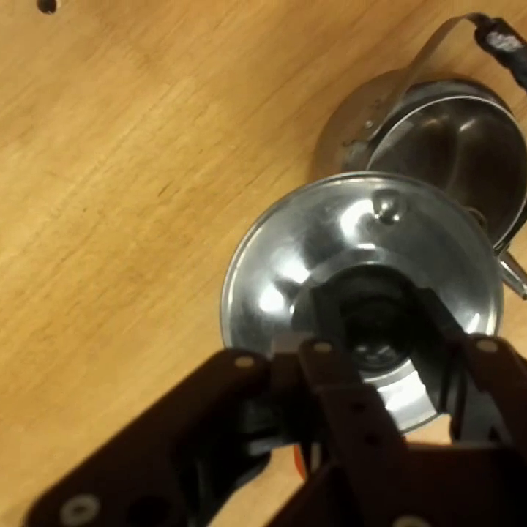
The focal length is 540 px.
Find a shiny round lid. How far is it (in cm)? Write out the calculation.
Position in the image: (364, 218)
Edges: (228, 270), (491, 247)
Apparent size = sqrt((491 - 228)^2 + (270 - 247)^2) = 264 px
Physical size ≈ 8.8 cm
Distance = focal length * physical size / apparent size = 540 * 8.8 / 264 = 18.0 cm
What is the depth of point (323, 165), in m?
0.307
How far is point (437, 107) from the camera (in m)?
0.278
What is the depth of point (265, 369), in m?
0.119
